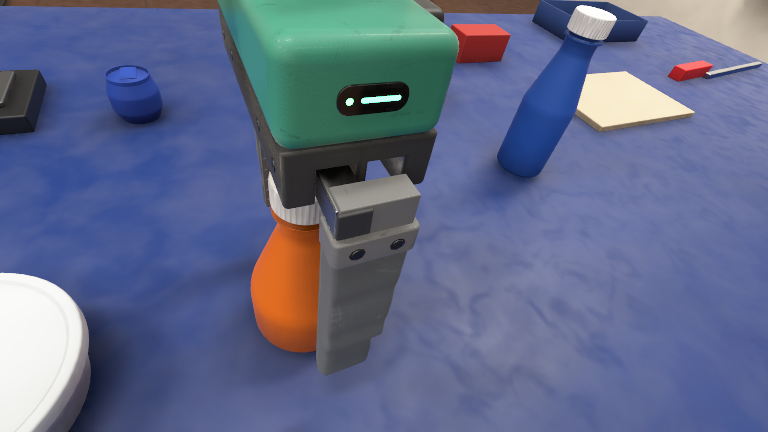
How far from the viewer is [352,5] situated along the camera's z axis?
0.299ft

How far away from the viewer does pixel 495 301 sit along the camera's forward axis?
0.943 feet

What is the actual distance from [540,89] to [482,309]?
215 millimetres

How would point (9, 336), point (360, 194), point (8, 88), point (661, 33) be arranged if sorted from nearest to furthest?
point (360, 194)
point (9, 336)
point (8, 88)
point (661, 33)

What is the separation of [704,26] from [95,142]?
438.2 cm

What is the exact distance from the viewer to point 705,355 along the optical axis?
0.927ft

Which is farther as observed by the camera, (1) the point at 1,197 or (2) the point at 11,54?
(2) the point at 11,54

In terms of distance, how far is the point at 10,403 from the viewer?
0.162m

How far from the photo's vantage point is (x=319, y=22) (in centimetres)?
8.0

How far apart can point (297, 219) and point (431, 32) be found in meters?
0.107

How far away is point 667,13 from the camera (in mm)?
3367

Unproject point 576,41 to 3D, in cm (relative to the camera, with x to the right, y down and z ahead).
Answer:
(16.3, -14.8, 31.4)

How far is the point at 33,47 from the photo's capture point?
1.440ft

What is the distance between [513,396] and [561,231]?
0.584 feet

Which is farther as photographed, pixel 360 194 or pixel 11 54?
pixel 11 54

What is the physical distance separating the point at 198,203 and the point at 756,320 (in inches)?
19.02

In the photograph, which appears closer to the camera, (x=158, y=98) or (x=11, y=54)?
(x=158, y=98)

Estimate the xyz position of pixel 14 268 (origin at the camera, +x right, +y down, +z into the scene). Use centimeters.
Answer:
(-24.6, 3.5, 24.7)

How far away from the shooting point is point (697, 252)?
365mm

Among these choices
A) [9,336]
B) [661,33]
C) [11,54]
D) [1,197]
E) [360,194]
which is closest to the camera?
[360,194]

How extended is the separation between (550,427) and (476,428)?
0.158 ft

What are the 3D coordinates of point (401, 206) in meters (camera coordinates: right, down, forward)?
(0.005, -0.003, 0.102)

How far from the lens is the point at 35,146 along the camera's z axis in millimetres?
327
